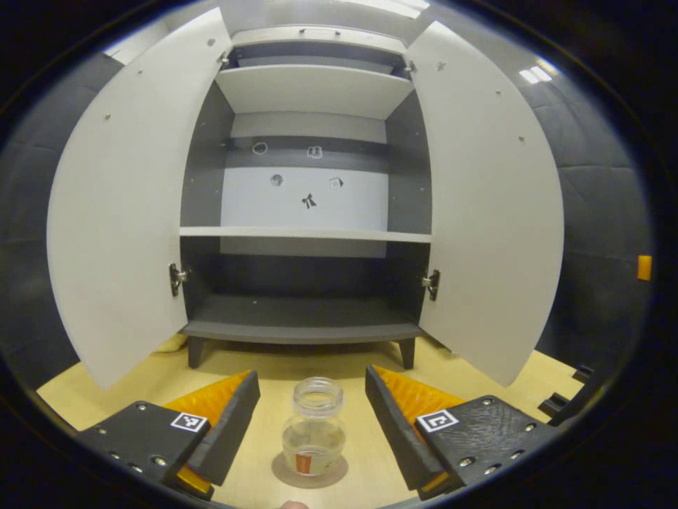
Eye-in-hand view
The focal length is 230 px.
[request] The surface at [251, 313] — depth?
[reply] 460 millimeters
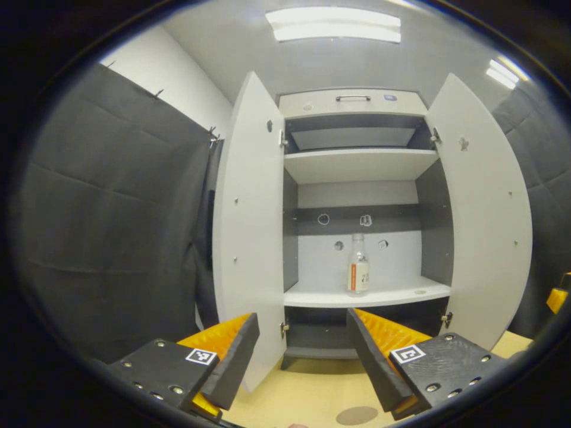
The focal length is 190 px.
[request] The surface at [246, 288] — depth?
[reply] 310 millimeters
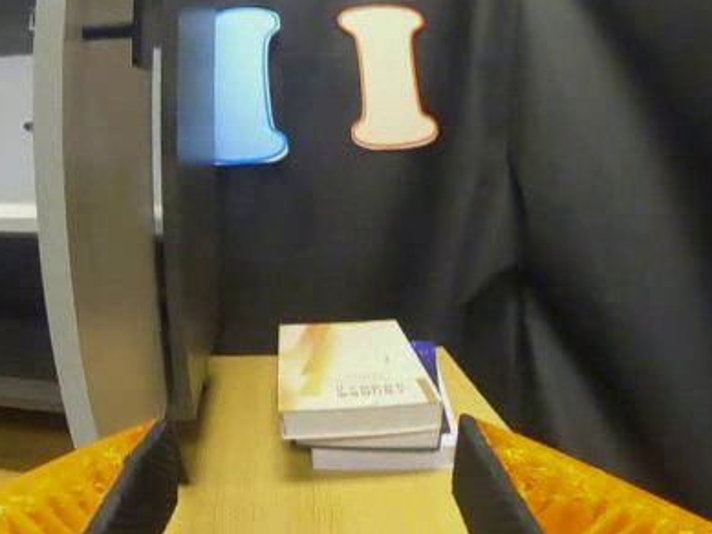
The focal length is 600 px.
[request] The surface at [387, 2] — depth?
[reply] 1020 millimeters
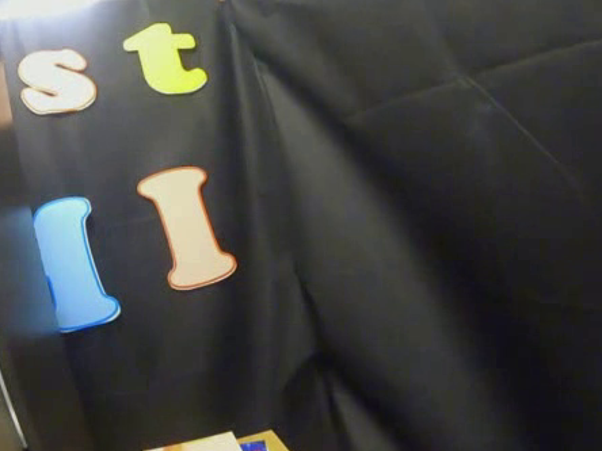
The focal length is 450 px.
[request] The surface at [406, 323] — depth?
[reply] 862 millimeters
